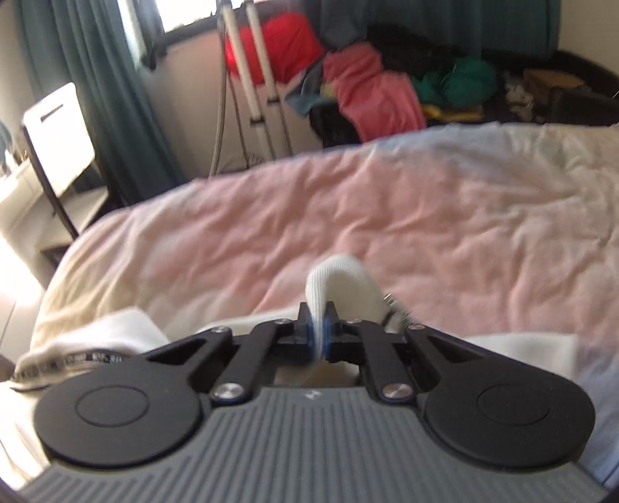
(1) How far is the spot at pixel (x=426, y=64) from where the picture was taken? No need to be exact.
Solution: 88 centimetres
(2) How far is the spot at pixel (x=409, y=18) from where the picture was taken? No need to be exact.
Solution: 100 centimetres
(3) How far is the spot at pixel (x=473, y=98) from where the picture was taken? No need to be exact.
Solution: 80 centimetres
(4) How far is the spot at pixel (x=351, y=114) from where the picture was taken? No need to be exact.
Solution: 92 centimetres
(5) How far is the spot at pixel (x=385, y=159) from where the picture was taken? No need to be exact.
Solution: 36 centimetres
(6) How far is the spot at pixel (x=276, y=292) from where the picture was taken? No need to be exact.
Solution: 27 centimetres
